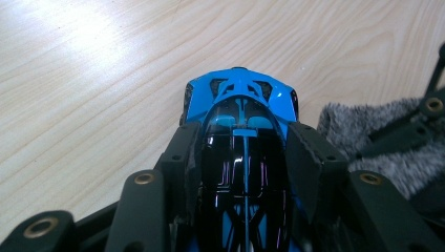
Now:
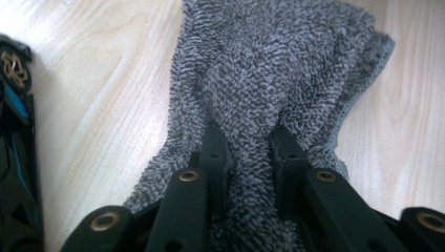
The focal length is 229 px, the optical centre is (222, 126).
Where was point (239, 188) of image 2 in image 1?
moved
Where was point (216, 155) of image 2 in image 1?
on the gripper
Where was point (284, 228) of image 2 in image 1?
moved
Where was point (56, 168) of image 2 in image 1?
hidden
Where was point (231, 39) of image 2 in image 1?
out of view
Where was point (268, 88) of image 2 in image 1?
out of view
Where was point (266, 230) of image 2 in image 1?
moved
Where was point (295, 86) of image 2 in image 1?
out of view
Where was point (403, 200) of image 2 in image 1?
out of view
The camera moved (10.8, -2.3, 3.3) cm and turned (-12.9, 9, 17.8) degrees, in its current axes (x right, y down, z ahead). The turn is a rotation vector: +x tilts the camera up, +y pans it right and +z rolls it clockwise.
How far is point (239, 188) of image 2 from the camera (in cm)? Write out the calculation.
In image 1: it moved, so can't triangulate
Estimated depth: about 7.7 cm
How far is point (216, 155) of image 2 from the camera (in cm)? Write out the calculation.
In image 1: it moves with the camera, so can't triangulate
Estimated depth: about 7.3 cm
